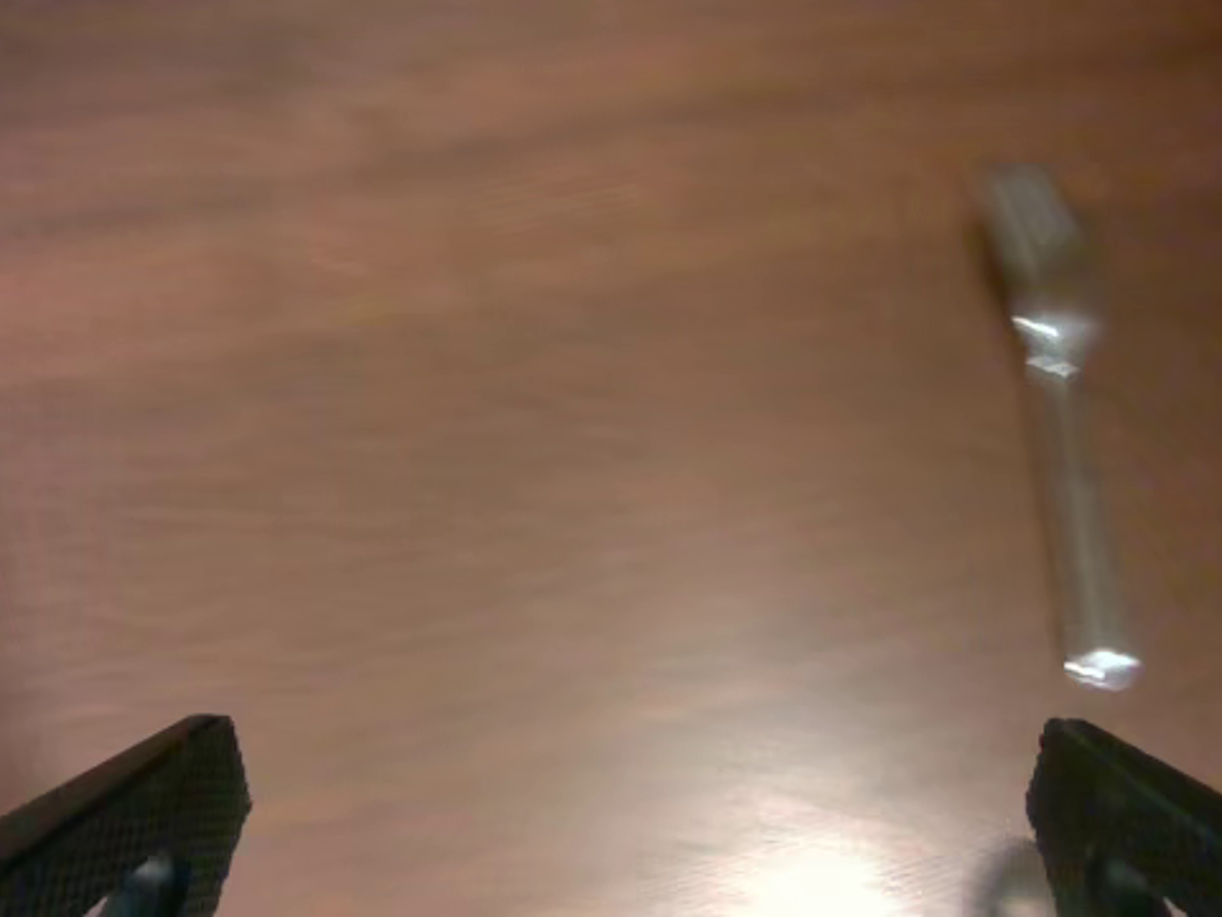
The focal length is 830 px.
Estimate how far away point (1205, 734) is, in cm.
30.9
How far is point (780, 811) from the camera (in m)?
0.274
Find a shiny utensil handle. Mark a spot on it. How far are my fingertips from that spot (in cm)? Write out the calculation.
Where the fingertips would meet: at (627, 759), depth: about 9.5 cm
Shiny utensil handle: at (1103, 663), depth: about 29.8 cm
Ahead = object depth - fingertip depth = 29.8 - 9.5 = 20.3 cm
Right of the fingertips: about 17.3 cm
Down from the fingertips: about 4.1 cm
Total distance = sqrt(ahead^2 + right^2 + down^2) = sqrt(20.3^2 + 17.3^2 + 4.1^2) = 27.0 cm
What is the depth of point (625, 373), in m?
0.256
